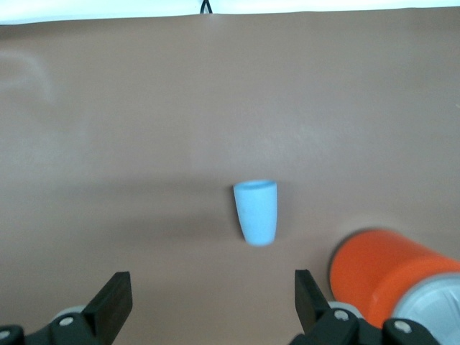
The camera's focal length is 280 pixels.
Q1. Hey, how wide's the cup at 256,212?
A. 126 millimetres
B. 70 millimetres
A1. B. 70 millimetres

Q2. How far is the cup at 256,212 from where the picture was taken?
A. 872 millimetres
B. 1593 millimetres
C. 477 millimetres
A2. C. 477 millimetres

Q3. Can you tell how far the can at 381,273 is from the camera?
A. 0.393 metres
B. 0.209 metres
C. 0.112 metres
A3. A. 0.393 metres

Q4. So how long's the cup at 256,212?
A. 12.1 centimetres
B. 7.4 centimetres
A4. A. 12.1 centimetres

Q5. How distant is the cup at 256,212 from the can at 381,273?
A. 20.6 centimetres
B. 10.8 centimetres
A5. A. 20.6 centimetres

